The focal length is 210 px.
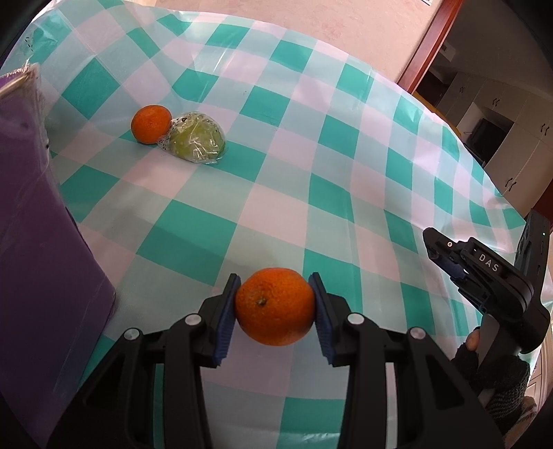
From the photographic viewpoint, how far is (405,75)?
472 mm

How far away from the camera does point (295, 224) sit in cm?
18.8

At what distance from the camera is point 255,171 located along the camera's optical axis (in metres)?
0.218

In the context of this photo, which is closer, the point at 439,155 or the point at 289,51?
the point at 289,51

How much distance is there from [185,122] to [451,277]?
34.4cm

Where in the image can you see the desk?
(345, 179)

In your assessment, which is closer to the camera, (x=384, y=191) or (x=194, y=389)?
(x=194, y=389)

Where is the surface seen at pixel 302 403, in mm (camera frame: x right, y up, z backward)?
(16, -105, -94)

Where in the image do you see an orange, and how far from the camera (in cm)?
(275, 306), 8.7 cm

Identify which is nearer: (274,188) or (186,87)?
(274,188)

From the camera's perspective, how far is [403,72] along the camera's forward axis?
472mm

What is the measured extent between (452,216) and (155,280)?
446mm

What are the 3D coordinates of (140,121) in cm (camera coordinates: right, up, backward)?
(-13.5, 10.6, -16.1)

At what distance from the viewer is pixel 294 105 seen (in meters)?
0.272

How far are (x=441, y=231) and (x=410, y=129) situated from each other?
189 millimetres

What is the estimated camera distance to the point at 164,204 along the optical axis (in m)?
0.150

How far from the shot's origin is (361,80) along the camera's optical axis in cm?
27.3

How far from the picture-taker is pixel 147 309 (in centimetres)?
10.0

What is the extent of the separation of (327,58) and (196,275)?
36.4 centimetres

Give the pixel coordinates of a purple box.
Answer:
(38, 249)
